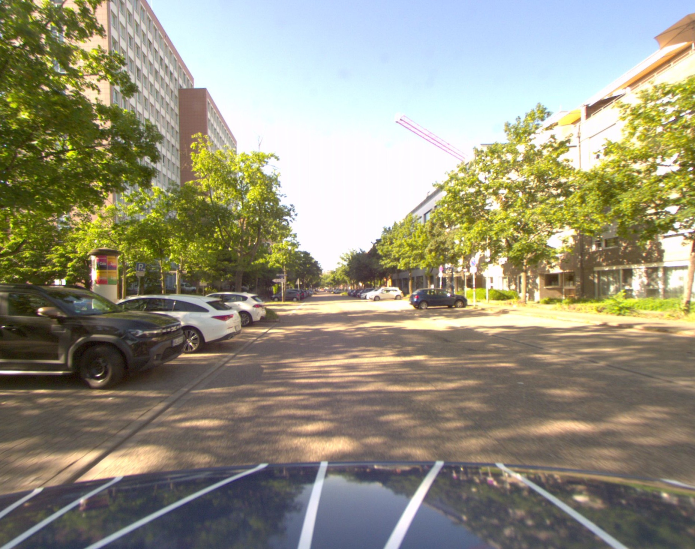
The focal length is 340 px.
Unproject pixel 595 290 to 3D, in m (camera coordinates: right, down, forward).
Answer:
(16.10, 1.13, 23.50)

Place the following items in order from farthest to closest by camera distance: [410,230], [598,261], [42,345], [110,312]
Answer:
[410,230]
[598,261]
[110,312]
[42,345]

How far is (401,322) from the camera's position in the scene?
16.3 metres

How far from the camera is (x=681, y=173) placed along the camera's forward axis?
12730 millimetres

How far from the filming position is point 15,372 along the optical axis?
471 centimetres

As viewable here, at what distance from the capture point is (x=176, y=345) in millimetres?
5962

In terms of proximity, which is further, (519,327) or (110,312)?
(519,327)

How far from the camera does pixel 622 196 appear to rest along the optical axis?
512 inches

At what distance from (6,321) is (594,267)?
92.8 ft

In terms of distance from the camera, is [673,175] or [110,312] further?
[673,175]

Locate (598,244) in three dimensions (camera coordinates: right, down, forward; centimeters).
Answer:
(1632, -192, 2368)

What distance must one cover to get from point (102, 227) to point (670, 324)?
31596 mm

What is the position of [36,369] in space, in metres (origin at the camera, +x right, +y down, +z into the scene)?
(-4.70, 1.42, 4.77)

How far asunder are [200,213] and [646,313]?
2129 centimetres

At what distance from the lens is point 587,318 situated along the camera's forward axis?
1463 cm

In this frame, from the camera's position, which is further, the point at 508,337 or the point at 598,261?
the point at 598,261

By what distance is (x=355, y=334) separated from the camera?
12193 mm

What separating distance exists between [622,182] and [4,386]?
17.4 meters

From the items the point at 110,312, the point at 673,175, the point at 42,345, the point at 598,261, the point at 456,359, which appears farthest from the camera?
the point at 598,261

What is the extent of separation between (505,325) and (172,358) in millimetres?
12563

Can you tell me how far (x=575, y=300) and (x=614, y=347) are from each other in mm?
16764

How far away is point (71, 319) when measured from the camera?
17.0 feet

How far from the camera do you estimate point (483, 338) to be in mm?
11115
